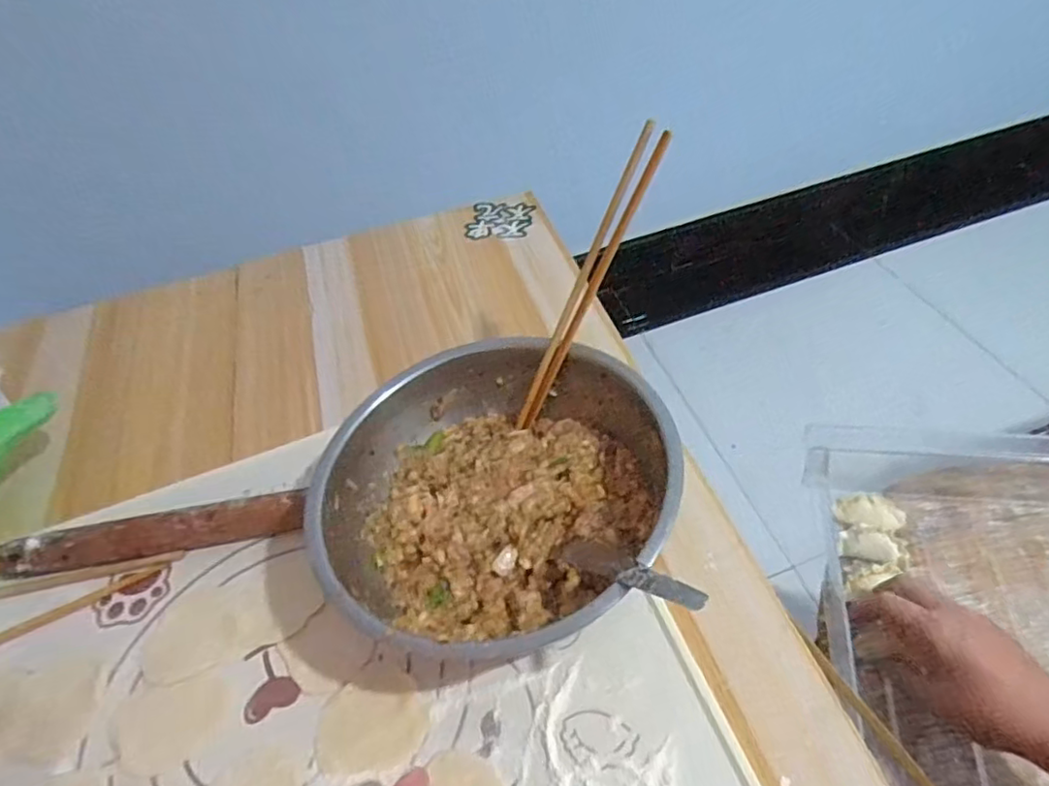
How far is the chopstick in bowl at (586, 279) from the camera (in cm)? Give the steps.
Endpoints: (662, 131), (519, 428)
Real size ≈ 23.2 cm
Apparent size = √((662 - 519)² + (428 - 131)²) = 330 px
Focal length ≈ 620 px
Depth = focal length · real size / apparent size = 620 · 23.2 / 330 = 43.6 cm
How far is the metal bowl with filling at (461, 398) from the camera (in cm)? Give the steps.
Endpoints: (304, 494), (683, 494)
Real size ≈ 25.7 cm
Apparent size = 683 - 304 = 379 px
Depth = focal length · real size / apparent size = 620 · 25.7 / 379 = 42.0 cm
